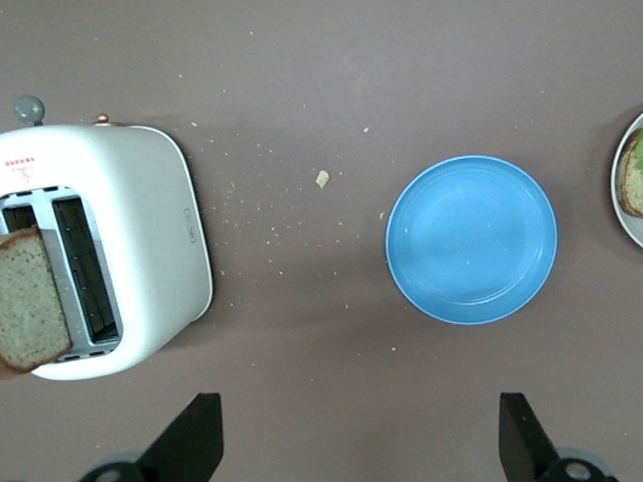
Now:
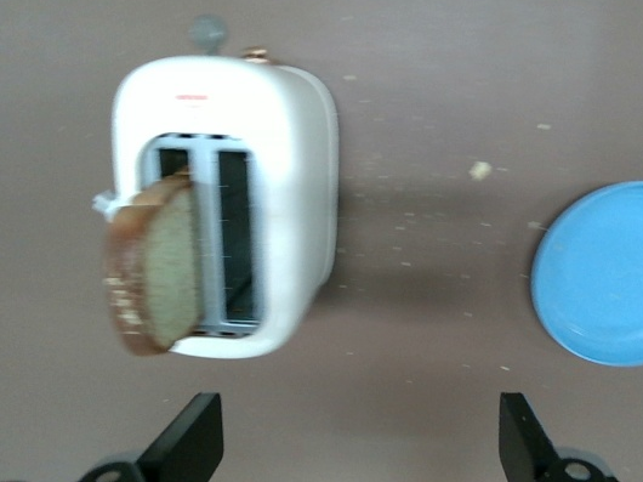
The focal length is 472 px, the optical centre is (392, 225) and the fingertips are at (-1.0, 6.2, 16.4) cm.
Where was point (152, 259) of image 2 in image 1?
out of view
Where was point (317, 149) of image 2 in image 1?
[157, 187]
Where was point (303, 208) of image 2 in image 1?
[142, 235]
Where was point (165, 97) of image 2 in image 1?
out of view
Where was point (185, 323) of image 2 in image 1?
[49, 348]
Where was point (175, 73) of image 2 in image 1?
[4, 145]
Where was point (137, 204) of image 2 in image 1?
out of view
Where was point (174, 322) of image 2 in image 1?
[32, 347]
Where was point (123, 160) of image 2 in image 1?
out of view
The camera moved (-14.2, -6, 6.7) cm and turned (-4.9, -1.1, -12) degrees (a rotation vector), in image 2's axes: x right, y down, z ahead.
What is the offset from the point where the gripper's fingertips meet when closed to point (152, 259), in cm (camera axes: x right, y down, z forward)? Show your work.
Match in image 1: out of view, so can't triangulate
Depth by eye ≈ 28.0 cm
Right of the camera ≈ -14.4 cm
Down from the camera ≈ 2.1 cm
Offset = (right, down, depth) - fingertips = (-14.4, 2.1, 28.0) - (-1.0, 6.2, 16.4) = (-13.4, -4.1, 11.6) cm
Between the fingers? no
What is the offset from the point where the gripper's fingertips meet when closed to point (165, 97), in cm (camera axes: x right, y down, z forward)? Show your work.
Match in image 1: out of view, so can't triangulate
Depth by eye ≈ 30.8 cm
Right of the camera = (x - centre x) · depth / focal length = (165 - 392) · 30.8 / 472 = -14.8 cm
Down from the camera = (y - centre y) · depth / focal length = (97 - 225) · 30.8 / 472 = -8.4 cm
Offset = (right, down, depth) - fingertips = (-14.8, -8.4, 30.8) - (-1.0, 6.2, 16.4) = (-13.8, -14.6, 14.4) cm
Between the fingers? no
